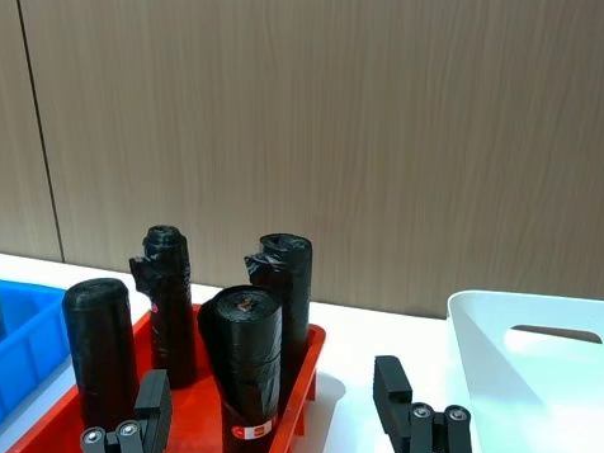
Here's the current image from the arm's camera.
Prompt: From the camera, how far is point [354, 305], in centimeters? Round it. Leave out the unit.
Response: 64

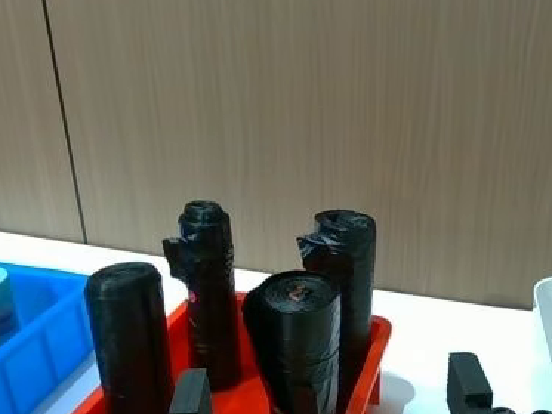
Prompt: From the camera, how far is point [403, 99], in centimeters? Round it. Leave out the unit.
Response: 56

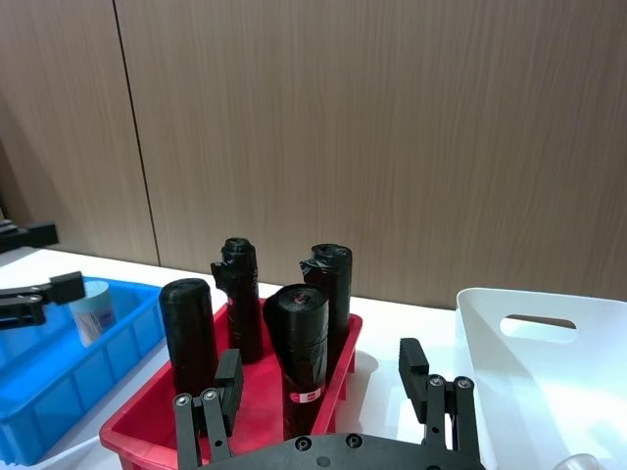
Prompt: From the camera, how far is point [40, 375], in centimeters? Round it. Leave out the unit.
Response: 48

